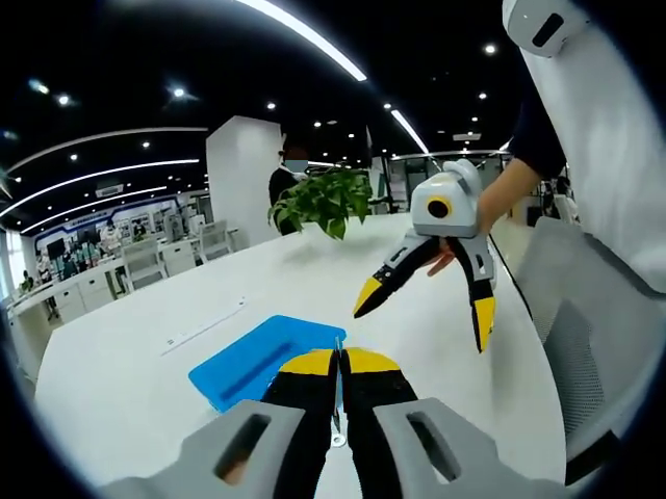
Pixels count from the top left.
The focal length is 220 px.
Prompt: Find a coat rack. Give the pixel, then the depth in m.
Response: There isn't a coat rack in this view.

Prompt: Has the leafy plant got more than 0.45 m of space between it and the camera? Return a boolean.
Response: true

